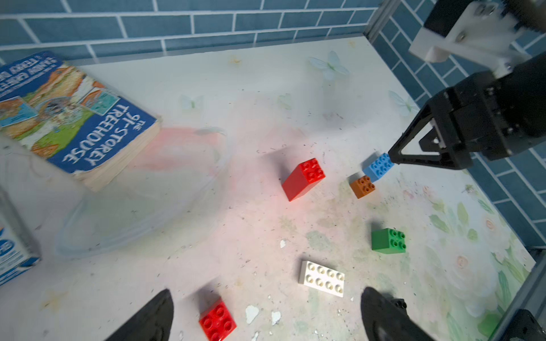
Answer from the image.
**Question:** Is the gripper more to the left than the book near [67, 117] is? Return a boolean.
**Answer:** false

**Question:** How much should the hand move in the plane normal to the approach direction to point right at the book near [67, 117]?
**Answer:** 27 centimetres to the left and 4 centimetres up

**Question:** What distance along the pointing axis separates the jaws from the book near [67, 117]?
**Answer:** 21 centimetres

